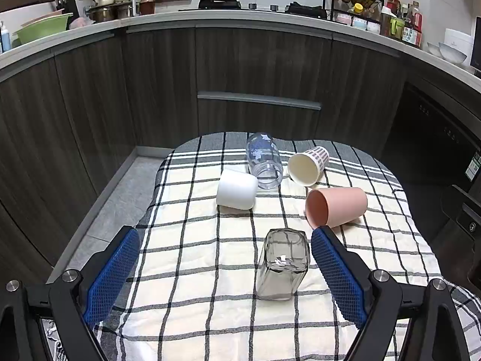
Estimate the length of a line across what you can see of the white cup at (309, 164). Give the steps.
Real span ≈ 6.9 cm
Opposite edges: (293, 155), (322, 172)
Span in pixels = √((322 - 293)² + (172 - 155)²) = 34 px
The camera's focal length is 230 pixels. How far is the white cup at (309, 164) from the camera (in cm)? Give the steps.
Distance = focal length · real span / span in pixels = 230 · 6.9 / 34 = 46.7 cm
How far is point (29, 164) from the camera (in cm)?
52.7
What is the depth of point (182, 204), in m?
0.427
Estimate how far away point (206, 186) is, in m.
0.470
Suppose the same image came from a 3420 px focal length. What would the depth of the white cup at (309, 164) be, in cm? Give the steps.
Distance = focal length · real span / span in pixels = 3420 · 6.9 / 34 = 694.1 cm
